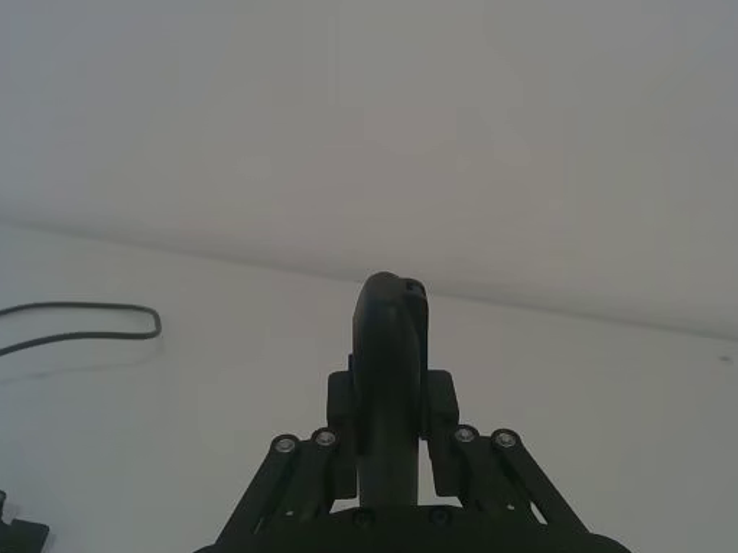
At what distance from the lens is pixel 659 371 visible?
18.42 inches

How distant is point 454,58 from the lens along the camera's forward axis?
49.2 cm

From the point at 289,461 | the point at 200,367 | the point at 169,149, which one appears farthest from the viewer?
the point at 169,149

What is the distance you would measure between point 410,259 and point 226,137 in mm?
230

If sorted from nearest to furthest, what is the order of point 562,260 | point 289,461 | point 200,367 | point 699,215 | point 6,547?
point 289,461 → point 6,547 → point 200,367 → point 699,215 → point 562,260

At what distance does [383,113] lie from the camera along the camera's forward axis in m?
0.53

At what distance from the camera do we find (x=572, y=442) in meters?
0.39

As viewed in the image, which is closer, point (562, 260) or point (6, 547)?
point (6, 547)

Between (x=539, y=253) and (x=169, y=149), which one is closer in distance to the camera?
(x=539, y=253)

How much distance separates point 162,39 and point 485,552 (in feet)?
1.92

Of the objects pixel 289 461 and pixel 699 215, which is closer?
pixel 289 461

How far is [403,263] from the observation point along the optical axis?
594 mm

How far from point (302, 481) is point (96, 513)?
251 millimetres

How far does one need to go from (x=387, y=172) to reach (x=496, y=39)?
155 millimetres

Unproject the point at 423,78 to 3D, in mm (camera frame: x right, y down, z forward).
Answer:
(49, -178, 507)

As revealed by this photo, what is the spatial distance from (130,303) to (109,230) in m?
0.20

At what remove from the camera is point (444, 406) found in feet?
0.52

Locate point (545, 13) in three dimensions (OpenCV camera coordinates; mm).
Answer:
(144, -215, 457)

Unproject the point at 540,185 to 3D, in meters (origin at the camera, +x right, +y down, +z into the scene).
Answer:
(0.158, -0.084, 0.521)

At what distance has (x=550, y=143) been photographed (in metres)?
0.50

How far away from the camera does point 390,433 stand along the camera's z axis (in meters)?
0.16

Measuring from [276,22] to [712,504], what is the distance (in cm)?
51.1

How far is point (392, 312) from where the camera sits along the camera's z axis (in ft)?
0.50
